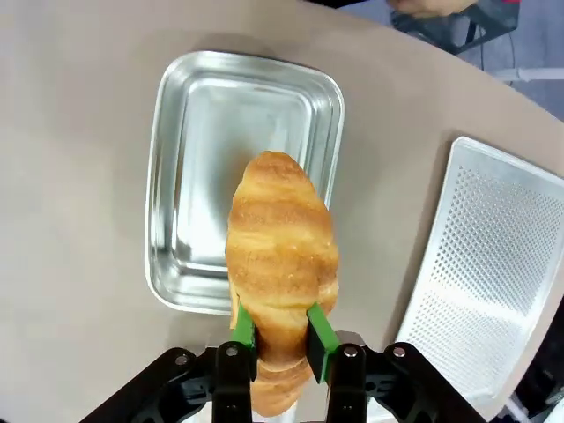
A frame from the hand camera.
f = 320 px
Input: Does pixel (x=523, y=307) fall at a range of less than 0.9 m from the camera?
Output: Yes
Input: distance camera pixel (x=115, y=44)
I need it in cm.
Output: Its depth is about 21.2 cm.
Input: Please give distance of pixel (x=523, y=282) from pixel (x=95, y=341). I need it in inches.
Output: Estimated: 22.3 in.
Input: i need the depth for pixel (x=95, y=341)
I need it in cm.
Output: Its depth is about 28.6 cm.
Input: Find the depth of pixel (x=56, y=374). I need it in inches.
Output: 11.4 in, roughly.
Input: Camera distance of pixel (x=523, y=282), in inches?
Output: The camera is 14.5 in from pixel (x=523, y=282).
